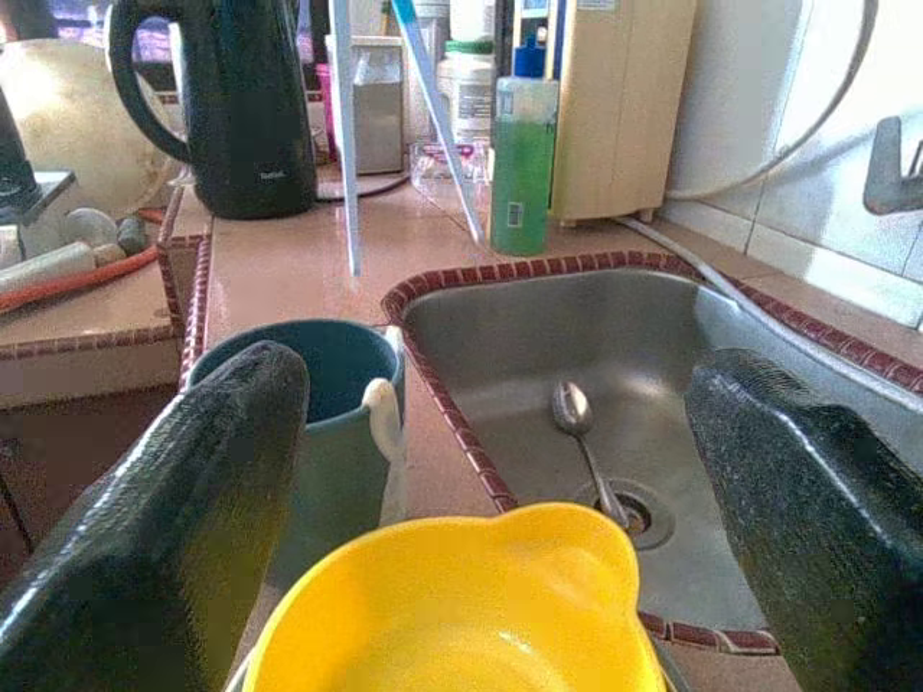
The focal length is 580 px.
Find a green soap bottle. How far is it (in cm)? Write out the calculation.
Position in the image: (522, 143)
Endpoints: (520, 256), (529, 40)
Size in the image = √((529 − 520)² + (256 − 40)²) = 216 px
Actual size ≈ 20.2 cm
Depth = focal length × actual size / size in the image = 580 × 20.2 / 216 = 54.2 cm
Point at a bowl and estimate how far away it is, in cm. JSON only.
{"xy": [463, 604], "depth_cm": 19.1}
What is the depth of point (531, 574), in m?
0.192
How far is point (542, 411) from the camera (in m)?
0.611
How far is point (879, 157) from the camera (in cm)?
41.1
